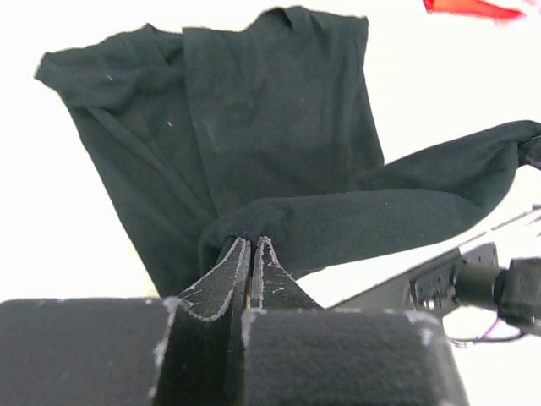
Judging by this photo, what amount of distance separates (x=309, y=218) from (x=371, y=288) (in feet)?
0.928

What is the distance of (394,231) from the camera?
0.612 ft

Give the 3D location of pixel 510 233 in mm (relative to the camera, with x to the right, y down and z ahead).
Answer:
(414, 49, 560)

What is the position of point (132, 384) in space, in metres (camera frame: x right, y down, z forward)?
(-0.012, 0.016, 0.029)

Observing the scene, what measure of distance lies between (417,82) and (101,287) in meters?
0.456

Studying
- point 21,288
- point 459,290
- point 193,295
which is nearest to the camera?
point 193,295

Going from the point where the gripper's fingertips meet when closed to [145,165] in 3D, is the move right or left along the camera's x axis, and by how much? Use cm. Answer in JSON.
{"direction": "left", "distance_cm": 10.1}

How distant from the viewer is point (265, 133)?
0.341m

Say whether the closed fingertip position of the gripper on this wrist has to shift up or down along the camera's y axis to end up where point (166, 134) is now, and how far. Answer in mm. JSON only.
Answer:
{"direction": "up", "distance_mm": 81}

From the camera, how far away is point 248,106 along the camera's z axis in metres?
0.333

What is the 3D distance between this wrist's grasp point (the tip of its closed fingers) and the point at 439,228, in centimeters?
12.2

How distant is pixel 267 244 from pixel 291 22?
31.3cm

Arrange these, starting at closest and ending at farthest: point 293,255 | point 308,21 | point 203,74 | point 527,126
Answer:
point 293,255 < point 527,126 < point 203,74 < point 308,21

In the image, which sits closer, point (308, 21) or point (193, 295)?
point (193, 295)

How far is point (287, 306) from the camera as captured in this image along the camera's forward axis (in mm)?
77

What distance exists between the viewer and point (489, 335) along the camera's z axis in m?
0.521

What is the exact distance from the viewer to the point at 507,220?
562mm

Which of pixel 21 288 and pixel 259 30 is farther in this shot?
pixel 259 30

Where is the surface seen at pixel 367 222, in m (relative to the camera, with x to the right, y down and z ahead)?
(0.053, 0.009, 0.178)

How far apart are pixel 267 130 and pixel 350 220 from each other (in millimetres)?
195

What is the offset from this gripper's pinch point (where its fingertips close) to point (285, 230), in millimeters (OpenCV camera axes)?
(14, -6, 11)

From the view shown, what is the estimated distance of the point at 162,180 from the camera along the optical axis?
0.963ft

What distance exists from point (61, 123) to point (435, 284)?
1.550 ft

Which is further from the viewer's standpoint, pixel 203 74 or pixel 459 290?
pixel 459 290

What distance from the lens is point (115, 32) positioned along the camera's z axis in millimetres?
276

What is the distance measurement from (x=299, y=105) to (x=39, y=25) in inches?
9.41

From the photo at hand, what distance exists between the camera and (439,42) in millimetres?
479
